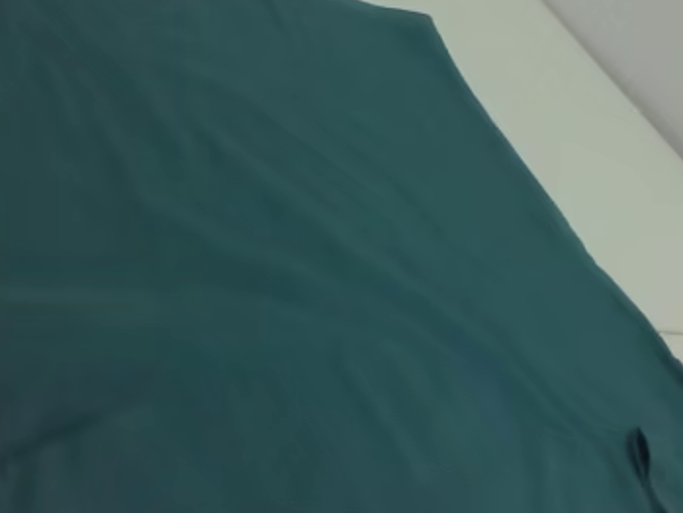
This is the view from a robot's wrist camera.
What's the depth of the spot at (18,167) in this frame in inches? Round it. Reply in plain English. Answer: Around 19 in.
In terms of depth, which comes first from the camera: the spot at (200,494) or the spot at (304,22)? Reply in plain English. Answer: The spot at (200,494) sits closer.
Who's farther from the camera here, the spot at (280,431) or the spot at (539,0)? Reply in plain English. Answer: The spot at (539,0) is further.
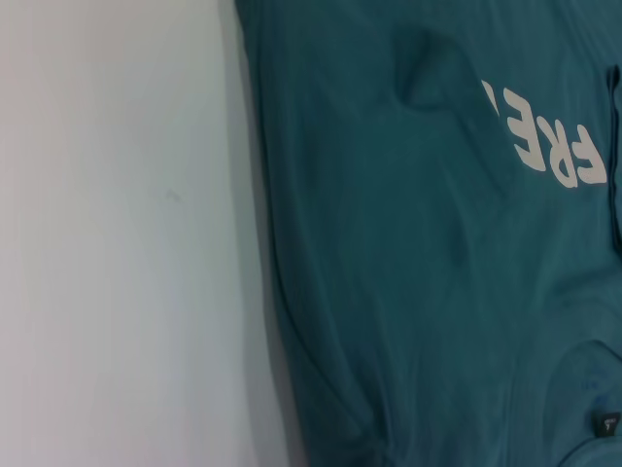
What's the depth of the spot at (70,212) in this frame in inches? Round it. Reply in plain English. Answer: Around 7 in.
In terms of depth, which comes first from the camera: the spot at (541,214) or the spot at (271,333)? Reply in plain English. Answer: The spot at (271,333) sits closer.
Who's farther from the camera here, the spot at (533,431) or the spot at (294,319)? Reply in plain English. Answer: The spot at (533,431) is further.
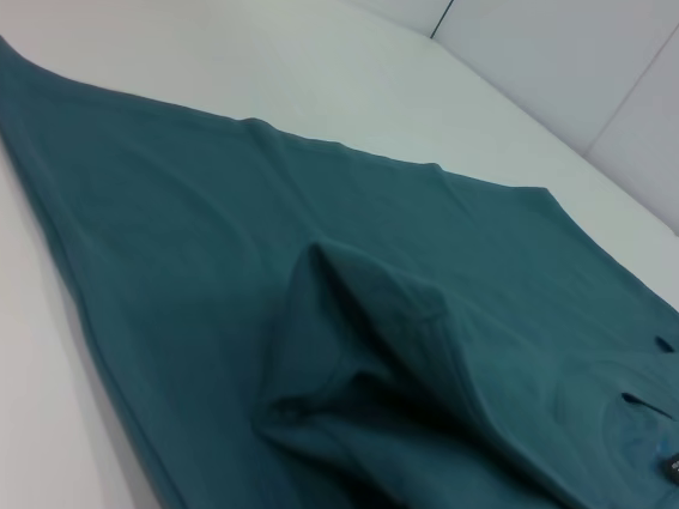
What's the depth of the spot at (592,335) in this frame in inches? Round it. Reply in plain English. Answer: Around 20 in.
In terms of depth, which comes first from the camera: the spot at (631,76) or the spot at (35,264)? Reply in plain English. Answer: The spot at (35,264) sits closer.
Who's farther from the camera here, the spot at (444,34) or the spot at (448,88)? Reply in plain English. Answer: The spot at (444,34) is further.
